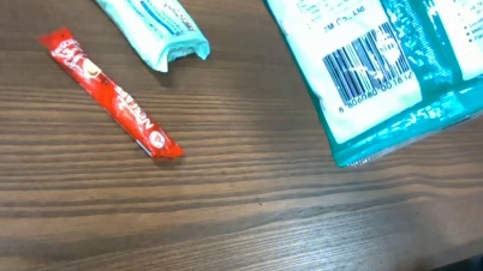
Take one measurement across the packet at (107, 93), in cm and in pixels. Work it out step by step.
Actual size ≈ 14.8 cm
Edge pixels: (51, 34), (169, 157)
Size in pixels = √((169 - 51)² + (157 - 34)²) = 170 px
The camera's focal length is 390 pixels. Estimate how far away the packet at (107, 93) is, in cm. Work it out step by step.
Distance from the camera = focal length · actual size / size in pixels = 390 · 14.8 / 170 = 34.0 cm
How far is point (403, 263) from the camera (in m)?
0.406
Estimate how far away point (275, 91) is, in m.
0.433
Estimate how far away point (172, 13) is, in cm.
37.7
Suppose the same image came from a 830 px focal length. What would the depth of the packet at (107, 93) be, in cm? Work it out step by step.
Distance from the camera = focal length · actual size / size in pixels = 830 · 14.8 / 170 = 72.3 cm
